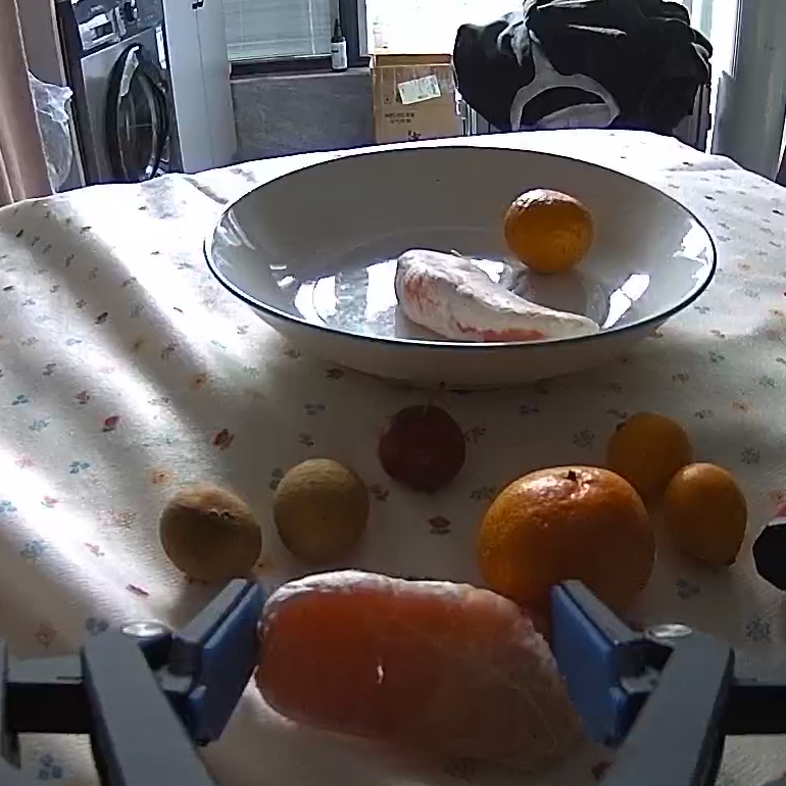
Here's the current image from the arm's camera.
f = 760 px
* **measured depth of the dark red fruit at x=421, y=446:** 23 centimeters
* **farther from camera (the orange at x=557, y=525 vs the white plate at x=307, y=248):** The white plate
